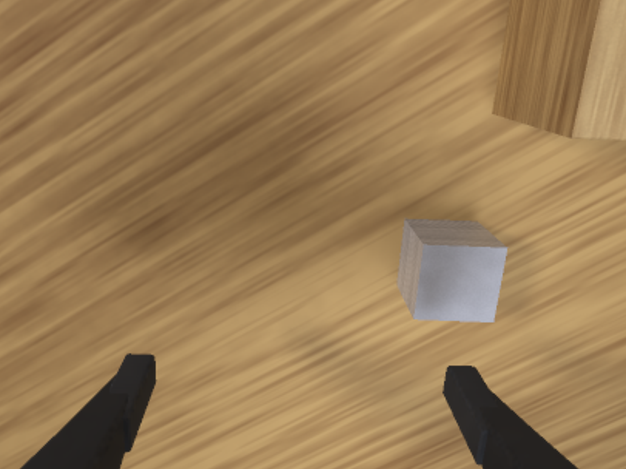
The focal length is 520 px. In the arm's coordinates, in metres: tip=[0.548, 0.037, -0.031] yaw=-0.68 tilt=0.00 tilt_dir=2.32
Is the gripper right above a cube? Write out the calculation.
Cube: pixel (450, 270)
Spot straight below the gripper: (294, 282)
Offset right in the picture ≈ 0.054 m
Offset up in the picture ≈ 0.021 m
Picture right, in the arm's axes = (cos(yaw), sin(yaw)) = (cos(-0.68), sin(-0.68)) = (0.778, -0.629)
Picture up, in the arm's axes = (-sin(yaw), cos(yaw)) = (0.629, 0.778)
Move = offset right * picture right + offset up * picture up = 0.054 * (0.778, -0.629) + 0.021 * (0.629, 0.778) = (0.055, -0.018) m
Goal = tip + move = (0.548, 0.037) + (0.055, -0.018) = (0.603, 0.019) m
Distance to move = sqrt(0.055^2 + (-0.018)^2) = 0.058 m
Lined up (within 0.02 m)? 0.058 >= 0.02, so no
